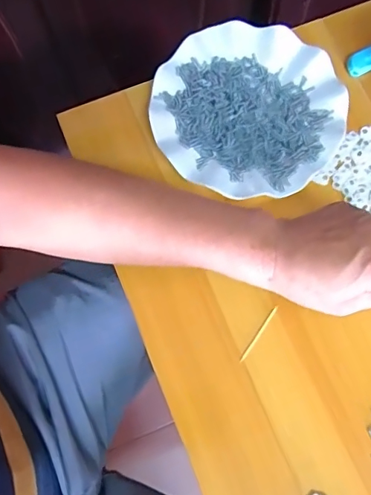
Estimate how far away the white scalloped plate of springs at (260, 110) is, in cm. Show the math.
Endpoints: (148, 110), (348, 110)
Real size ≈ 19.5 cm
Apparent size = 348 - 148 = 200 px
Focal length ≈ 450 px
Distance = focal length × real size / apparent size = 450 × 19.5 / 200 = 43.9 cm
